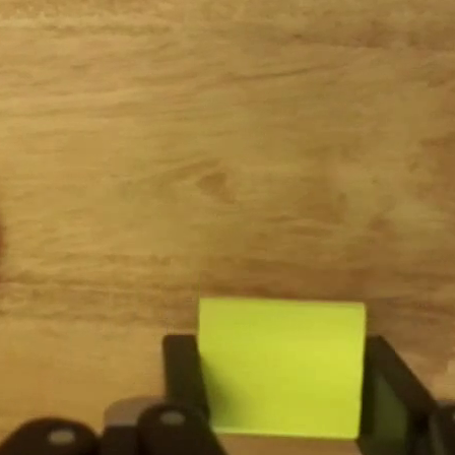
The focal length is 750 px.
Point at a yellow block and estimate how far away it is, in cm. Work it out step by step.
Position in the image: (281, 346)
Edge pixels: (202, 364), (362, 371)
Apparent size = sqrt((362 - 202)^2 + (371 - 364)^2) = 160 px
Physical size: about 3.3 cm
Distance from the camera = focal length * physical size / apparent size = 750 * 3.3 / 160 = 15.5 cm
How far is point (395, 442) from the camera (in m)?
0.141
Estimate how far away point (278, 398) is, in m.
0.156
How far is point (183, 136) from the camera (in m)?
0.182
